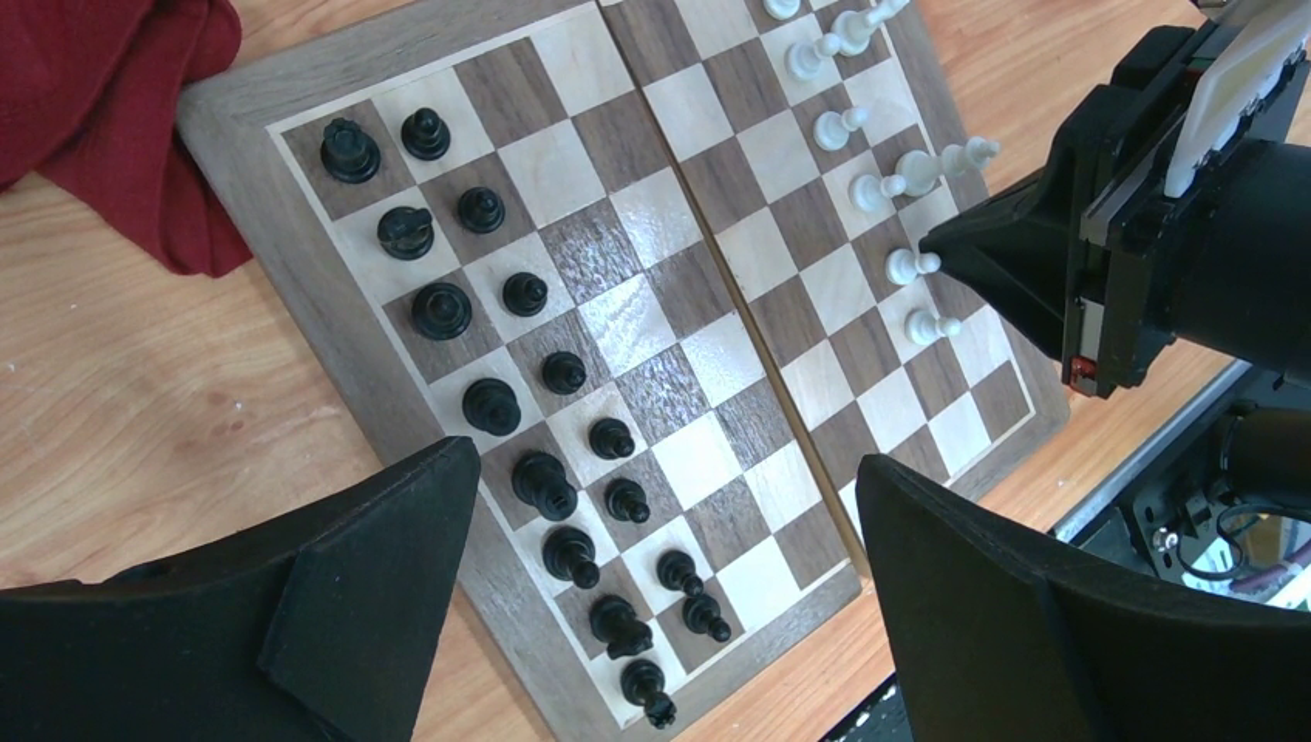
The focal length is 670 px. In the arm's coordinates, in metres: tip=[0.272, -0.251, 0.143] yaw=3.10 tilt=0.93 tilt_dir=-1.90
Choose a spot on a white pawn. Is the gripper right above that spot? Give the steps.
White pawn: at (835, 124)
Spot straight below the gripper: (566, 428)
Gap right in the image ≈ 0.109 m
Gap up in the image ≈ 0.127 m
Image right, in the arm's axes = (cos(yaw), sin(yaw)) = (cos(3.10), sin(3.10)) = (-0.999, 0.042)
Image up, in the arm's axes = (-sin(yaw), cos(yaw)) = (-0.042, -0.999)
Move = gap right * image right + gap up * image up = 0.109 * (-0.999, 0.042) + 0.127 * (-0.042, -0.999) = (-0.114, -0.122) m
Target = tip + move = (0.272, -0.251) + (-0.114, -0.122) = (0.158, -0.373) m
Length of the move = sqrt((-0.114)^2 + (-0.122)^2) = 0.167 m
Lined up (within 0.02 m)? 0.167 >= 0.02, so no
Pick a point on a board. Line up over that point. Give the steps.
Board: at (534, 96)
Spot straight below the gripper: (566, 428)
Gap right in the image ≈ -0.015 m
Gap up in the image ≈ 0.118 m
Image right, in the arm's axes = (cos(yaw), sin(yaw)) = (cos(3.10), sin(3.10)) = (-0.999, 0.042)
Image up, in the arm's axes = (-sin(yaw), cos(yaw)) = (-0.042, -0.999)
Move = gap right * image right + gap up * image up = -0.015 * (-0.999, 0.042) + 0.118 * (-0.042, -0.999) = (0.010, -0.119) m
Target = tip + move = (0.272, -0.251) + (0.010, -0.119) = (0.282, -0.370) m
Length of the move = sqrt(0.010^2 + (-0.119)^2) = 0.119 m
Already lined up (within 0.02 m)? 0.119 >= 0.02, so no
